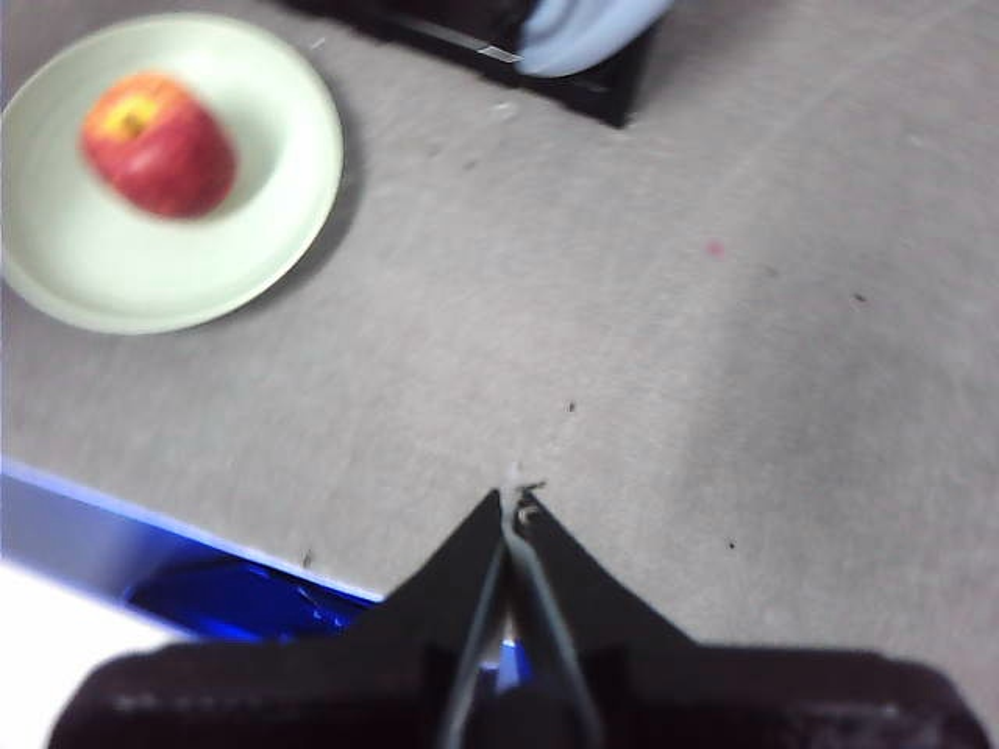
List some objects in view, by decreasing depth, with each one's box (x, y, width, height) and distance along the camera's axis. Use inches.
1. light green plate: [2, 14, 341, 320]; 15.9 in
2. red apple: [80, 72, 156, 145]; 14.0 in

